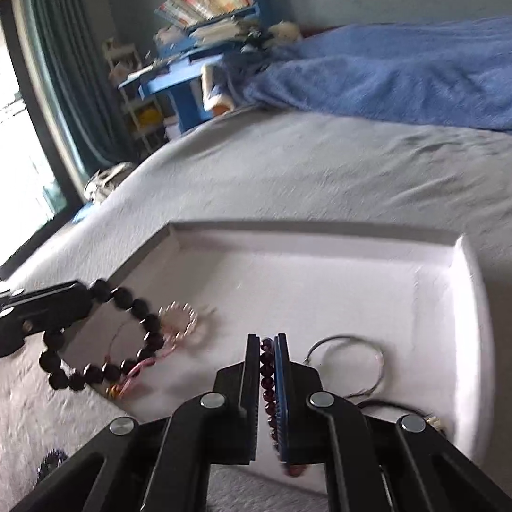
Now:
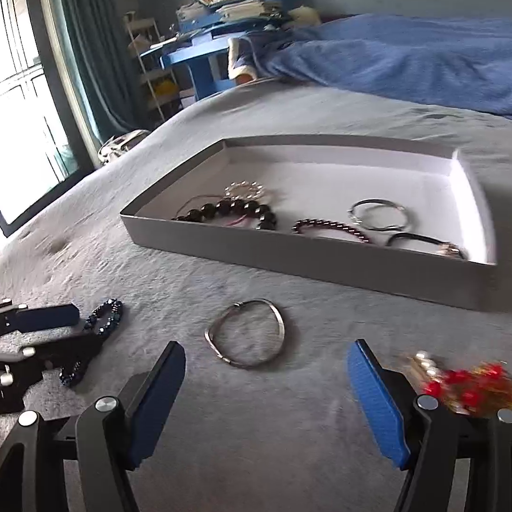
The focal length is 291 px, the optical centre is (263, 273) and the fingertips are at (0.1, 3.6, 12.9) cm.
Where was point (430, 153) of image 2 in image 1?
[427, 239]
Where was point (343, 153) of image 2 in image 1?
[310, 243]
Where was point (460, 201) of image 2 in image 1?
[459, 318]
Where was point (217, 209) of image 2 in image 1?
[142, 352]
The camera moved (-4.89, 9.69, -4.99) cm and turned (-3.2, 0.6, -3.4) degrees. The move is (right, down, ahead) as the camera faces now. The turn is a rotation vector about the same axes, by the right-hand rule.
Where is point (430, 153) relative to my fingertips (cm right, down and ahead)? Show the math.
In image 1: (427, 239)
Lens distortion: too large to triangulate
Depth ≈ 25.1 cm
Right of the camera ≈ 17.7 cm
Down from the camera ≈ -12.7 cm
Offset = (right, down, depth) - fingertips = (17.7, -12.7, 25.1) - (0.1, 3.6, 12.9) = (17.6, -16.3, 12.2) cm
Would the fingertips close on that exact spot? no
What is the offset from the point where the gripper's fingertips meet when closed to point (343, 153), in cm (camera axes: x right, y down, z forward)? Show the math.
In image 1: (310, 243)
Lens distortion: too large to triangulate
Depth ≈ 29.9 cm
Right of the camera ≈ 9.0 cm
Down from the camera ≈ -13.6 cm
Offset = (right, down, depth) - fingertips = (9.0, -13.6, 29.9) - (0.1, 3.6, 12.9) = (8.9, -17.2, 17.0) cm
Would the fingertips close on that exact spot? no
